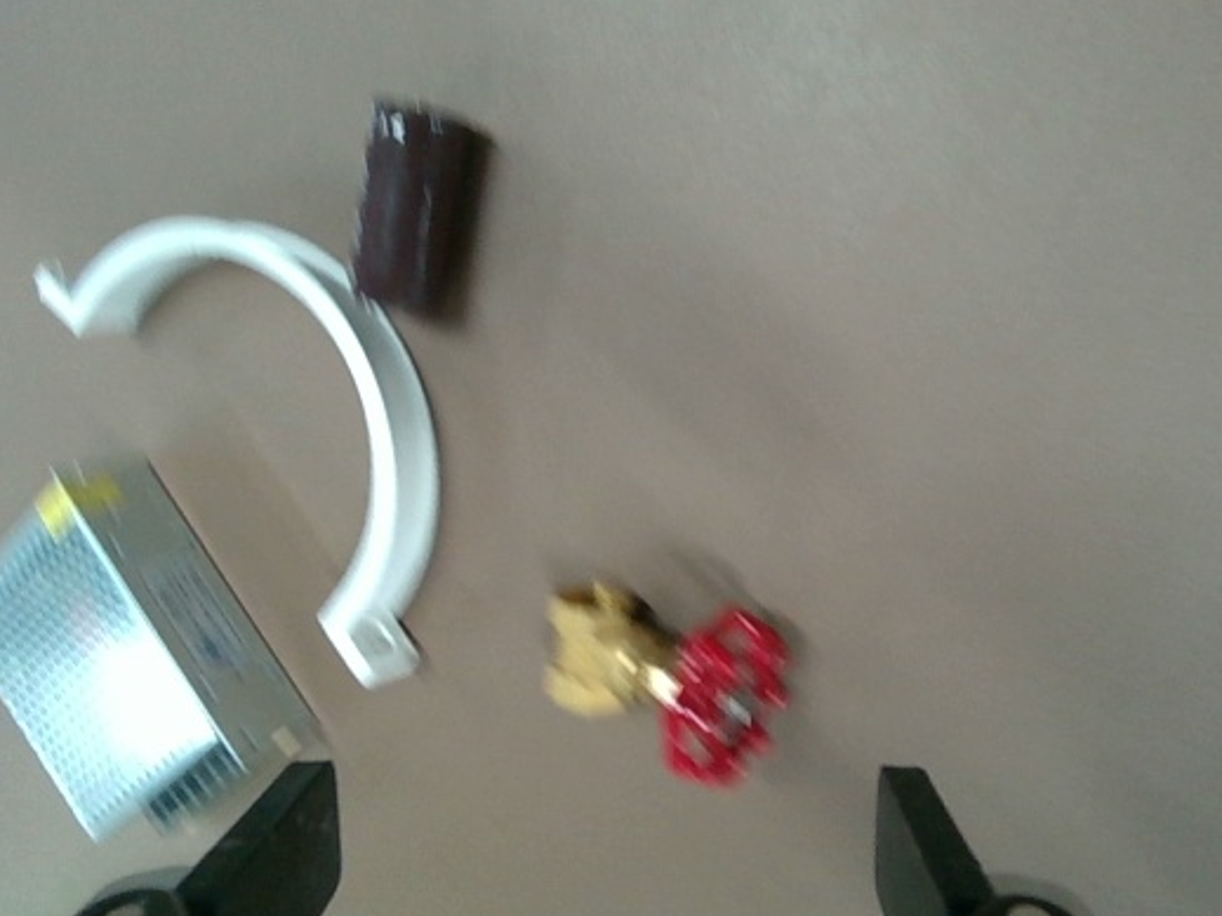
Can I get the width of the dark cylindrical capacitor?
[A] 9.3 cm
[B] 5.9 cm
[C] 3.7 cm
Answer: C
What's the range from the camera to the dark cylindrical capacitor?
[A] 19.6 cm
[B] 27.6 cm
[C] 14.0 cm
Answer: B
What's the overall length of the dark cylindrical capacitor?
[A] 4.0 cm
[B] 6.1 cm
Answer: B
